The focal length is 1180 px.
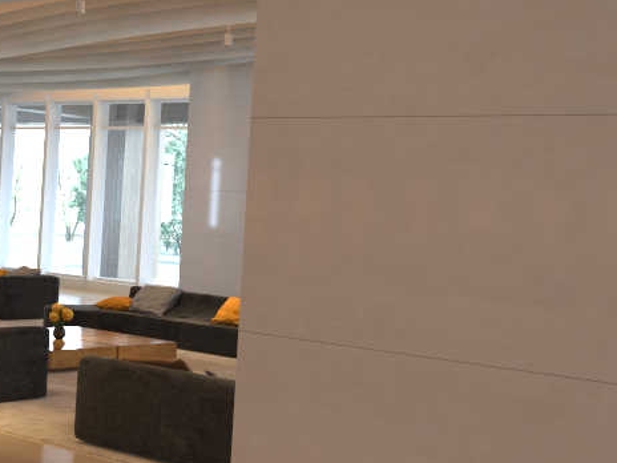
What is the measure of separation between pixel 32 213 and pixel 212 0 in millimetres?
12221

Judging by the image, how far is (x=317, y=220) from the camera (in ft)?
10.8

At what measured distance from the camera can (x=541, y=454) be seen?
2837 millimetres

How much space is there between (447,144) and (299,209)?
52 centimetres

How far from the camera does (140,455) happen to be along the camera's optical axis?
24.7ft

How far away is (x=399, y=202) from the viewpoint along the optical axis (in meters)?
3.12

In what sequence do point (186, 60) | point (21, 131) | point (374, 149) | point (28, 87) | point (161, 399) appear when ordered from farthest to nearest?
point (21, 131), point (28, 87), point (186, 60), point (161, 399), point (374, 149)

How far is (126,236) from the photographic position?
69.9 ft

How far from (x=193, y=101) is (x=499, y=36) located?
45.5ft

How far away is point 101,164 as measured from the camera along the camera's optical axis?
2174 cm

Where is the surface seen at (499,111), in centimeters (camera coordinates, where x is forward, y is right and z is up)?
(293, 48, 30)

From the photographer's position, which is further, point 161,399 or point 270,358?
point 161,399

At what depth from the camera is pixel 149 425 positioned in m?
7.38

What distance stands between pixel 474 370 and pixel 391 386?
259 mm

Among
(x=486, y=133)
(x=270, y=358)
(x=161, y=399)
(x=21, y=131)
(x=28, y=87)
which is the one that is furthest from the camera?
(x=21, y=131)

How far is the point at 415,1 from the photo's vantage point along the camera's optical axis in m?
3.10

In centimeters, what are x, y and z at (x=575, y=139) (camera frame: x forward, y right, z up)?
(280, 64, 22)

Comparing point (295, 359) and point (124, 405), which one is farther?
point (124, 405)

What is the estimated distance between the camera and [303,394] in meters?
3.31

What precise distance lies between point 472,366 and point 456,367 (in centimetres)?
5

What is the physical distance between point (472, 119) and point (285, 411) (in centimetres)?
100

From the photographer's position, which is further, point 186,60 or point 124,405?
point 186,60

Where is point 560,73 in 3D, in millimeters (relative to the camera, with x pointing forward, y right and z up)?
(2831, 608, 380)
